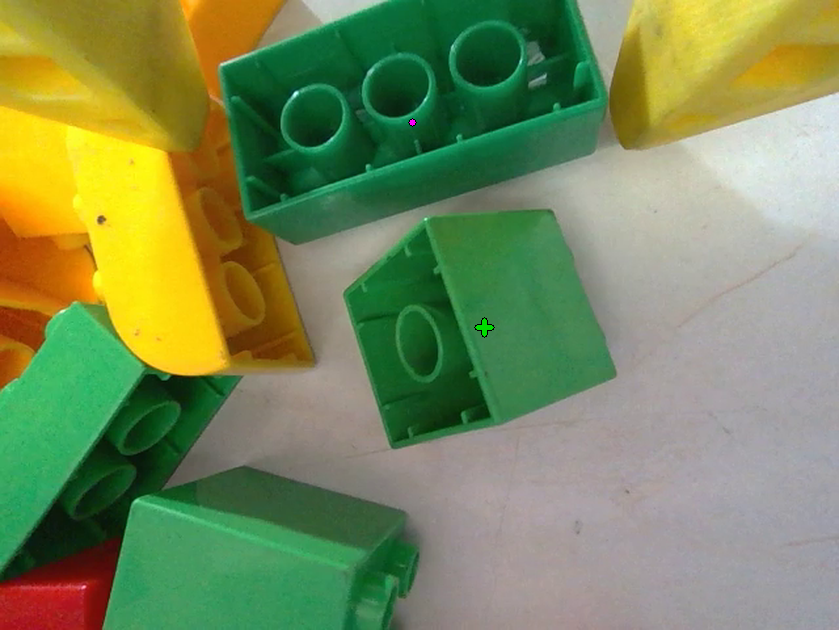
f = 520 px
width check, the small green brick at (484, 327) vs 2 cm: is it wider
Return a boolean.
true

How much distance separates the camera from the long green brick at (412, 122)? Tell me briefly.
Maybe 8.3 cm.

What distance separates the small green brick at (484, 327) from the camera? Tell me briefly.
Around 7.3 cm.

